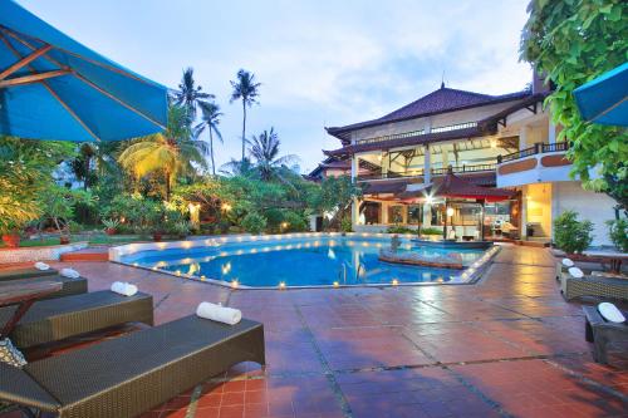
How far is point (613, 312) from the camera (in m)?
3.057
